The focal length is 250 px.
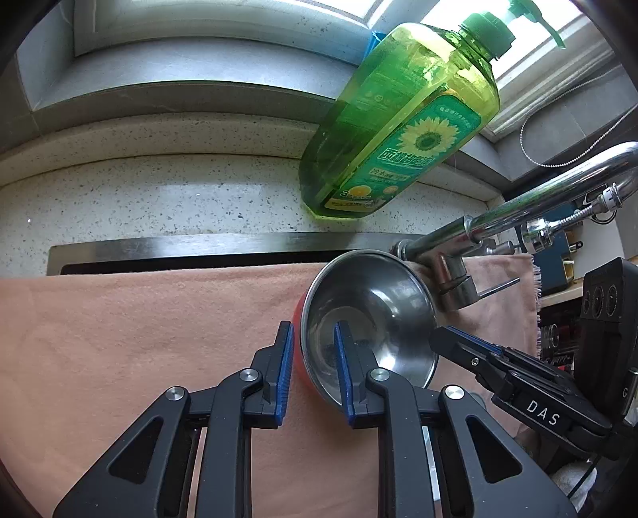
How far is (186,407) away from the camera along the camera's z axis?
0.061 meters

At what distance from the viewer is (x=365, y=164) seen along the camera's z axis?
0.172 m

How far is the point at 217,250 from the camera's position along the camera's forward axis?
0.203 meters

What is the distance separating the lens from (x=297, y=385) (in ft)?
0.546

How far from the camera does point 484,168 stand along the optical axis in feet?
1.148

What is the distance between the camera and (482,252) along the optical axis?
1.240ft

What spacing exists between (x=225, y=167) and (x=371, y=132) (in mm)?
156

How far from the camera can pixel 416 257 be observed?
0.258 metres

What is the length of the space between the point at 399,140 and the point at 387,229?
16.0 centimetres

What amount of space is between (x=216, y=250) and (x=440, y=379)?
0.264 m

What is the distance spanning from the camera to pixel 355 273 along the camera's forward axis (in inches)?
6.76

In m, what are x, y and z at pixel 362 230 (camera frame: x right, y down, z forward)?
(0.055, -0.039, 0.279)

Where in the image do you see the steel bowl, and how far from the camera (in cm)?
[371, 315], 18.9 cm

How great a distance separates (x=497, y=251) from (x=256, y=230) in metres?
0.425

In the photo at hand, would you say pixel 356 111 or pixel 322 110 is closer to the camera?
pixel 356 111

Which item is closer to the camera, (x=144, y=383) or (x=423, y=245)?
(x=144, y=383)

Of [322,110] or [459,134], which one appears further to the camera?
[322,110]

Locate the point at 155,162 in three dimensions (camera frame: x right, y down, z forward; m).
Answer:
(-0.166, -0.107, 0.200)
